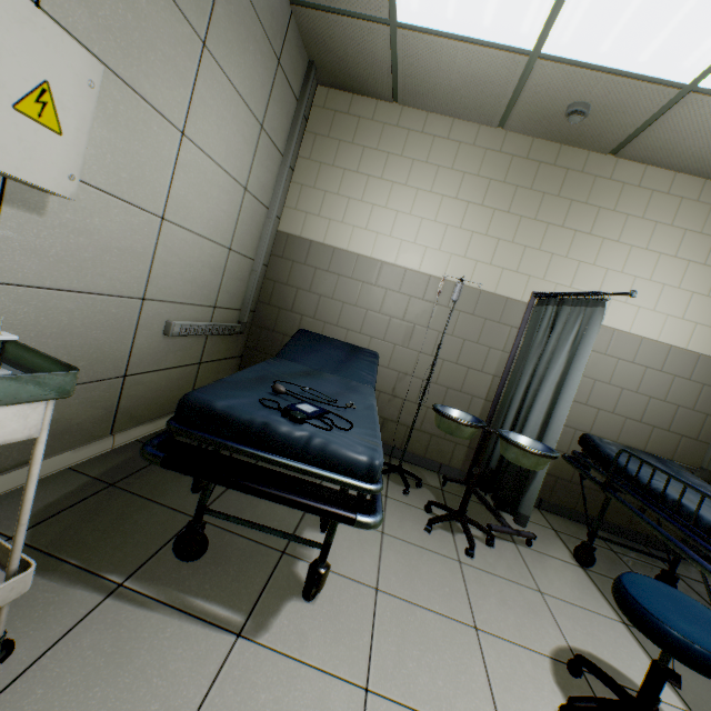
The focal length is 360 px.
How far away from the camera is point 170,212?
2.12m

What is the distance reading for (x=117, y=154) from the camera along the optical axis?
5.50 ft

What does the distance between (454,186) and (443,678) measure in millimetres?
3548

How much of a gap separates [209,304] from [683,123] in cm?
379

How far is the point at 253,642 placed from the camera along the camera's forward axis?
131 centimetres

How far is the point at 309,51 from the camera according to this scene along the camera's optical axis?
305 cm

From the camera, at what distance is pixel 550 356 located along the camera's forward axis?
274cm

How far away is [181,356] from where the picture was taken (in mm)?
2695

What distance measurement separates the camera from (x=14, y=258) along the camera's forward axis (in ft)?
4.58

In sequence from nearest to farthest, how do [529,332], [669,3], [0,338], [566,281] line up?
[0,338] < [669,3] < [529,332] < [566,281]

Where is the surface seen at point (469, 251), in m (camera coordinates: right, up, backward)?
(1.09, 0.99, -3.40)

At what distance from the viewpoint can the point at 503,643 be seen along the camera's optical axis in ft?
5.47

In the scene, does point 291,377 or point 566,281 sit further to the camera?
point 566,281

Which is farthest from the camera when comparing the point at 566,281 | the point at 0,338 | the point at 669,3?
the point at 566,281

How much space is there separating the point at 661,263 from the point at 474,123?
212 cm

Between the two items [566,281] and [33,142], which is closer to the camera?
[33,142]

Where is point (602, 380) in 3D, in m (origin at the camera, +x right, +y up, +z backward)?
(2.31, -0.23, -3.33)

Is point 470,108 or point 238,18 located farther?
point 470,108

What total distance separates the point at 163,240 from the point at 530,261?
3.05m

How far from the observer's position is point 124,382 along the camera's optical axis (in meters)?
2.20

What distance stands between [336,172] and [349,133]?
1.26ft

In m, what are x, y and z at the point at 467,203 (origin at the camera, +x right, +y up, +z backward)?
(1.06, 1.44, -3.38)

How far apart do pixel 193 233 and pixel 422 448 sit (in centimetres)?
277
